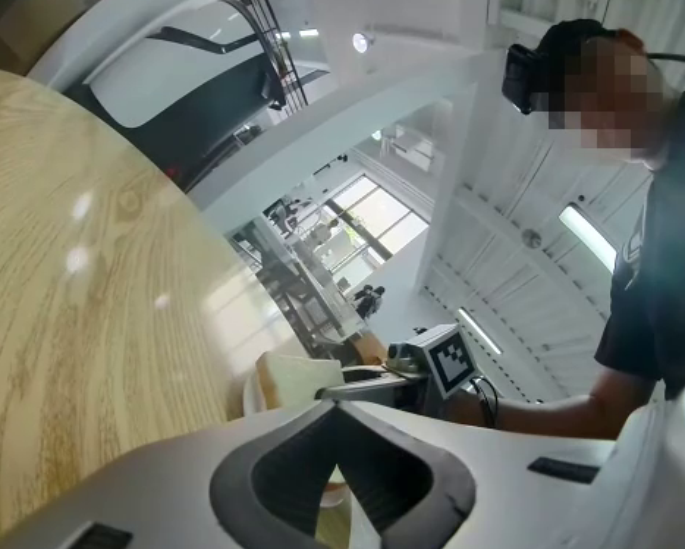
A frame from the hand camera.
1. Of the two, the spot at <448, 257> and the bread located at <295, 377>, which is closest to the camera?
the bread located at <295, 377>
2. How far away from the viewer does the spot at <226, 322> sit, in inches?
9.3 inches
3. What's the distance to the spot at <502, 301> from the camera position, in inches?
120.4 inches
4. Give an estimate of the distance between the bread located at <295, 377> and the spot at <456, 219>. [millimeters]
3250 millimeters
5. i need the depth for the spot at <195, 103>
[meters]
0.748 meters
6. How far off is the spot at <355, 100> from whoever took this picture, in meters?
0.861 meters
